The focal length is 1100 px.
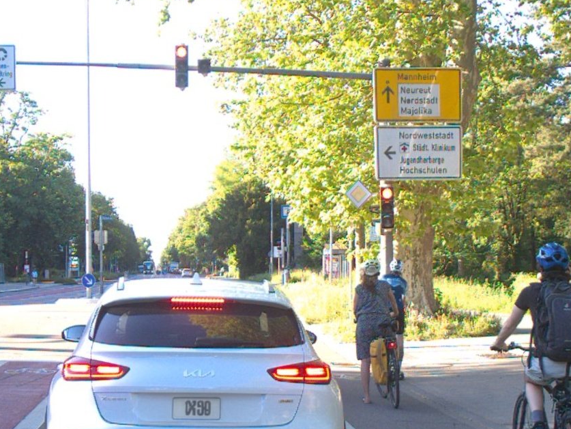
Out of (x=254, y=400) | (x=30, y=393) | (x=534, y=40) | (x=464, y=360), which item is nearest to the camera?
(x=254, y=400)

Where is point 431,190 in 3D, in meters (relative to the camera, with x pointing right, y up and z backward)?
(3.40, 0.52, -26.10)

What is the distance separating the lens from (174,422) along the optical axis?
6.00 metres

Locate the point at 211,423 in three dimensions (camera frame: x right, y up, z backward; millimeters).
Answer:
(-404, -1093, -5999)

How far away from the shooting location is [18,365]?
688 inches

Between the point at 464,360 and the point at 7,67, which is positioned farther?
the point at 7,67

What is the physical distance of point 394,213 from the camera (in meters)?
26.4

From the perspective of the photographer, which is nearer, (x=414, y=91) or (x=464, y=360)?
(x=464, y=360)

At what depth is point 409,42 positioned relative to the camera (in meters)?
26.4

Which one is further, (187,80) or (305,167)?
(305,167)

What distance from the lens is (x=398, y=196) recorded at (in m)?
23.4

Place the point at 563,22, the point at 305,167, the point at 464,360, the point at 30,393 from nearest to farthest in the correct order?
the point at 30,393 → the point at 464,360 → the point at 563,22 → the point at 305,167

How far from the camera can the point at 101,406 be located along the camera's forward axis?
19.8 ft

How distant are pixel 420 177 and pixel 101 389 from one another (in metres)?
17.1

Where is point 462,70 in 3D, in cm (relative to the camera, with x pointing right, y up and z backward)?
(399, 310, -2554)

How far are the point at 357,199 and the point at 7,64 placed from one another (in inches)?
301

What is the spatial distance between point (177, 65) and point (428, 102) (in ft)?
16.9

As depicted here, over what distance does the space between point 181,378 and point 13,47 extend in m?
17.6

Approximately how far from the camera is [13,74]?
22.4 m

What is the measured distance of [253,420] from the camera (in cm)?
604

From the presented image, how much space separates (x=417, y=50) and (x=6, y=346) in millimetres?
11541

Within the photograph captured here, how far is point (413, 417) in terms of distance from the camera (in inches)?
483

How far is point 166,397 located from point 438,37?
70.2ft
